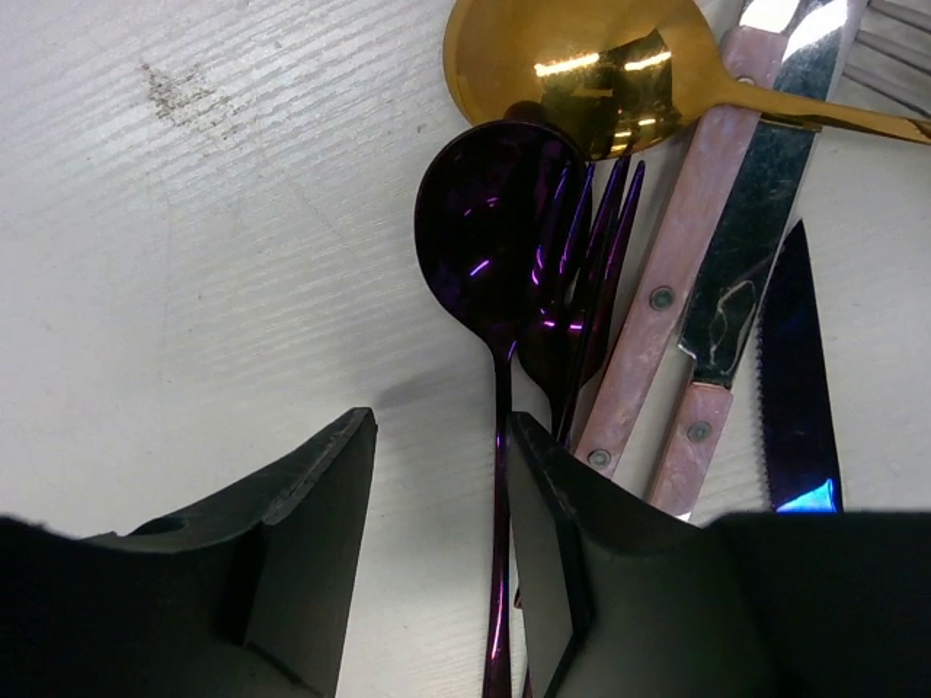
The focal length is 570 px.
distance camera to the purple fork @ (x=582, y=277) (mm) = 133
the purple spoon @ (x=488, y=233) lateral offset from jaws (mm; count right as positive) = 12
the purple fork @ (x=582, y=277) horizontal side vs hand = right
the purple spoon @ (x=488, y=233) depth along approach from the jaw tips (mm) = 18
